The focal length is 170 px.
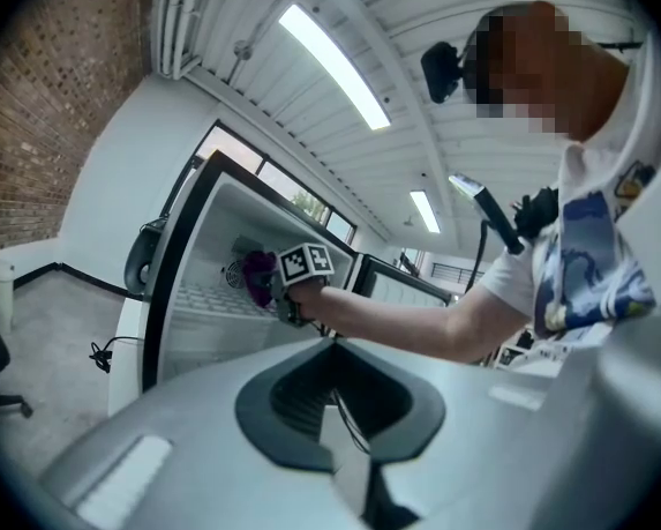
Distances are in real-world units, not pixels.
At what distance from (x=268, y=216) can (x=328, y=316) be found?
0.671 ft

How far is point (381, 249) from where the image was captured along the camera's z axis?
4342 mm

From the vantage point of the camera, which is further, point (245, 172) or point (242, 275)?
point (242, 275)

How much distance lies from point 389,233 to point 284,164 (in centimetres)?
301.5

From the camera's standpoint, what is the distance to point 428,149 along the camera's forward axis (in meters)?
1.343

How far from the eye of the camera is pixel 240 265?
404 mm

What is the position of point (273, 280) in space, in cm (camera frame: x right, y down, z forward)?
(-11.6, 3.1, 34.7)

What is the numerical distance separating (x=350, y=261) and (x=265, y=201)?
0.263 m

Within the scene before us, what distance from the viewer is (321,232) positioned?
1.078 ft

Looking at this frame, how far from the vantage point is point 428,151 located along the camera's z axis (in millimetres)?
1372

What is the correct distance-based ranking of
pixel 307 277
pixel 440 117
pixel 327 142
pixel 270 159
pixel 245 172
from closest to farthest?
pixel 245 172, pixel 307 277, pixel 440 117, pixel 327 142, pixel 270 159

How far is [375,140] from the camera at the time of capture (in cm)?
173.3

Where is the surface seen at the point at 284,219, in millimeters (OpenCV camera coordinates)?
(-74, -72, 267)

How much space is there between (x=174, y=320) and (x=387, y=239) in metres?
4.404

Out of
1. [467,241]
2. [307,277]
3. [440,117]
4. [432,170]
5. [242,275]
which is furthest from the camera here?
[467,241]

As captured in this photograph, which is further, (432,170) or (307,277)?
(432,170)

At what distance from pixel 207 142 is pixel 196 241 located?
246.7 cm

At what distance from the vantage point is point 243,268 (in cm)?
40.7

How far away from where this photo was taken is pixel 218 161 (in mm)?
163

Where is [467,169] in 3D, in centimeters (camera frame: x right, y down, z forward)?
(156.3, -107.2, 149.9)

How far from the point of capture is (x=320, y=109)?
1519mm

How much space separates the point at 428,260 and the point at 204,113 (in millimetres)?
5053

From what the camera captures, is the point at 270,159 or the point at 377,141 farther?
the point at 270,159
